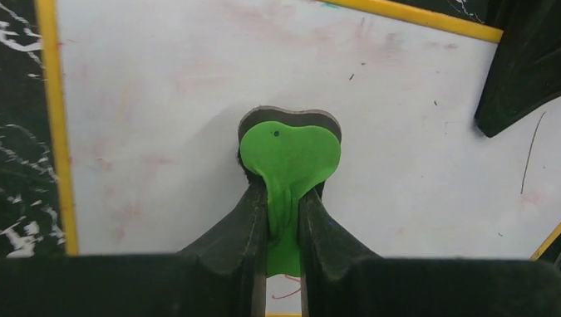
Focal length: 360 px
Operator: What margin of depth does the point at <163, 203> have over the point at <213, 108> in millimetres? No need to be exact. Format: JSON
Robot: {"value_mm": 26}
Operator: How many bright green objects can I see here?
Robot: Just one.
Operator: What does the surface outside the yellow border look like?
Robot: It is a dark green, marble-like surface with white veins.
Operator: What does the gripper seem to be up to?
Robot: It seems to be wiping marks off a whiteboard with an eraser.
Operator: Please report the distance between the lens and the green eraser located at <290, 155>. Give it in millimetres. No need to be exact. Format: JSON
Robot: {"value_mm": 123}
